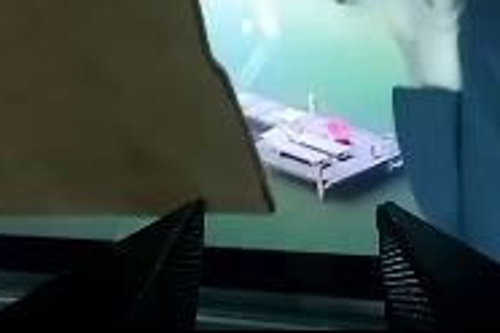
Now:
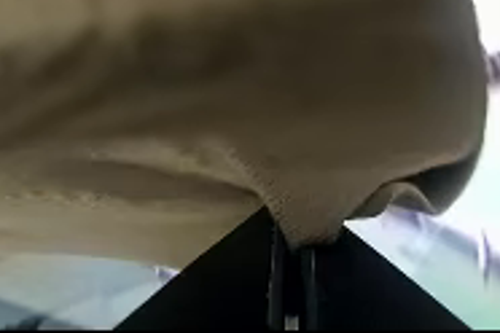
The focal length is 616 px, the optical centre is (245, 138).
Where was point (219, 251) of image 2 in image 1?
on the gripper
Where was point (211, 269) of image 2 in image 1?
on the gripper
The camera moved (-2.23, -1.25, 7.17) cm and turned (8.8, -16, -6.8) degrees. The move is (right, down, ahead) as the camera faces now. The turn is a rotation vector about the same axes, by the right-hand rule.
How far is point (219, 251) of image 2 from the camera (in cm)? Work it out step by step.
In image 1: it moves with the camera, so can't triangulate
Depth by eye ≈ 12.3 cm
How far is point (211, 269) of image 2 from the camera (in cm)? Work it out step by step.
In image 1: it moves with the camera, so can't triangulate
Depth by eye ≈ 12.1 cm
